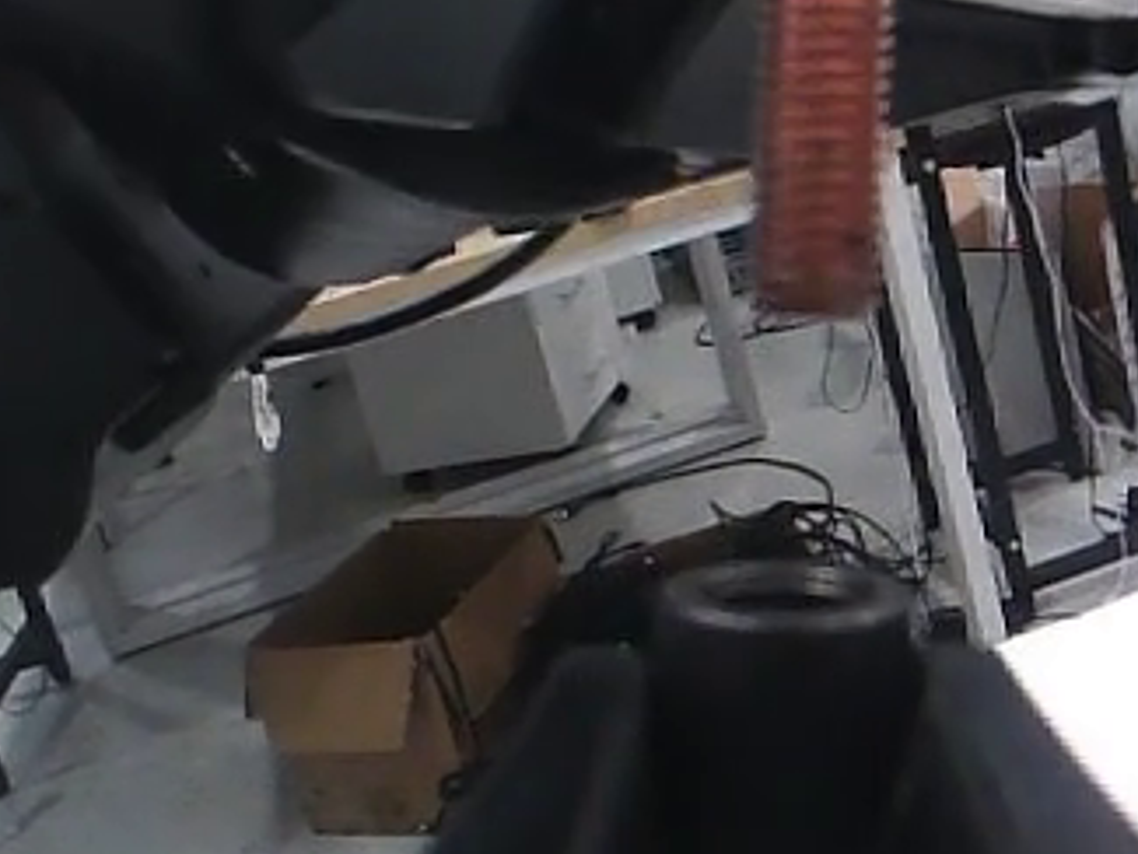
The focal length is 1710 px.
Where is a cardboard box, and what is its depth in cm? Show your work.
Pixel: (376, 680)
Endpoints: (306, 816), (449, 524)
Span in pixels = √((449 − 306)² + (816 − 524)²) = 325 px
True span ≈ 41.1 cm
Distance = focal length × true span / span in pixels = 1710 × 41.1 / 325 = 216.2 cm
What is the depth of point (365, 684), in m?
2.042
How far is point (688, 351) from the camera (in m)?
3.512
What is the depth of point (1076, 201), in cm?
265.2
